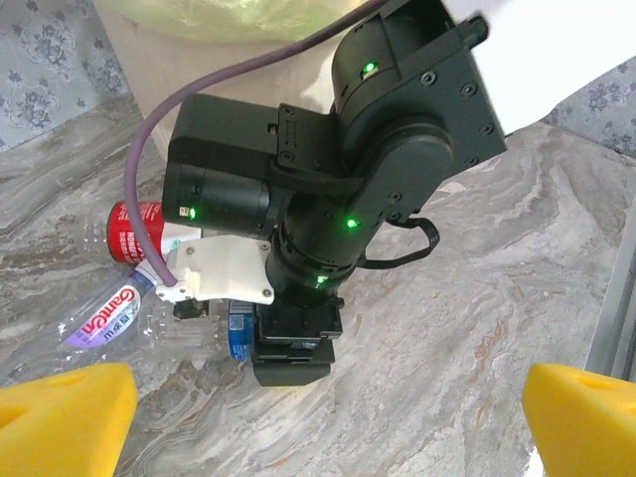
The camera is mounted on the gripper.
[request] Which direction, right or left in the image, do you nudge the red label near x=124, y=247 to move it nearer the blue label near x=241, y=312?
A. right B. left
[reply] A. right
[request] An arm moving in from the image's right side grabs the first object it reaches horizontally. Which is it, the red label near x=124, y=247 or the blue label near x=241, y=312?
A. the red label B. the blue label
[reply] B. the blue label
